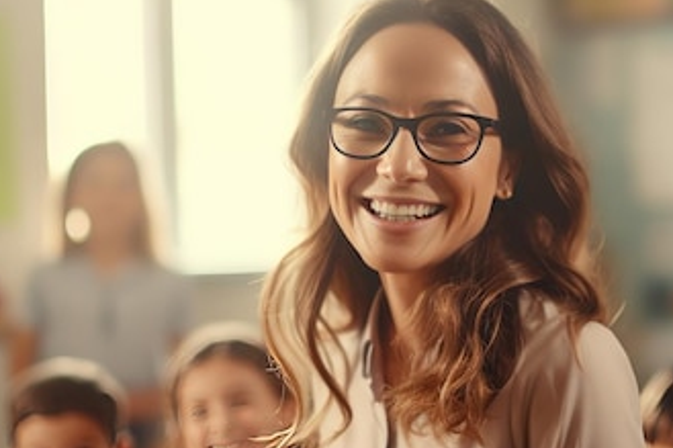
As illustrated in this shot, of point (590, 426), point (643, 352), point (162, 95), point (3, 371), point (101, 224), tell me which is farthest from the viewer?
point (643, 352)

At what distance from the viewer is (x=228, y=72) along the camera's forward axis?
474 centimetres

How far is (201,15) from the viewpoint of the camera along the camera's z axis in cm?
461

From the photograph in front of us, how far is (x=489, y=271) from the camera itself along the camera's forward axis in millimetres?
1034

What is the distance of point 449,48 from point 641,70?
5276mm

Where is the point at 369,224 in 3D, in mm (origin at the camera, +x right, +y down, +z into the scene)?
(21, 0, 1018)

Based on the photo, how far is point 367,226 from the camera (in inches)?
40.2

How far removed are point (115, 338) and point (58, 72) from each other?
92cm

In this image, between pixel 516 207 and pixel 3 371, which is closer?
pixel 516 207

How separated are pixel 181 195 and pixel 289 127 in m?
3.47

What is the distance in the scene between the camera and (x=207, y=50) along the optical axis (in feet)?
15.3

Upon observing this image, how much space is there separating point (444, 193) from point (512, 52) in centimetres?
10

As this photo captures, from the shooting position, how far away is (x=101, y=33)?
412 centimetres

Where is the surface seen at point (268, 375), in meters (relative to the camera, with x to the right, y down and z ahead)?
(-0.05, 0.12, 1.24)

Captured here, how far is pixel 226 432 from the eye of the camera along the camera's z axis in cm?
128

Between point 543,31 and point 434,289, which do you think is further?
point 543,31

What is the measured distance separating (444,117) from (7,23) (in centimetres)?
252

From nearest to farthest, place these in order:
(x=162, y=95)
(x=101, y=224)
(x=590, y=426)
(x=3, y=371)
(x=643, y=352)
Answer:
1. (x=590, y=426)
2. (x=101, y=224)
3. (x=3, y=371)
4. (x=162, y=95)
5. (x=643, y=352)

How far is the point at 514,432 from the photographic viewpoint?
0.99m

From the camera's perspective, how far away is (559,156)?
1040 mm

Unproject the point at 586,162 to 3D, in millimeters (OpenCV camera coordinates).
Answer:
(169, -41, 1082)

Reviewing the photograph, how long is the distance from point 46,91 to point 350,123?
2585 mm
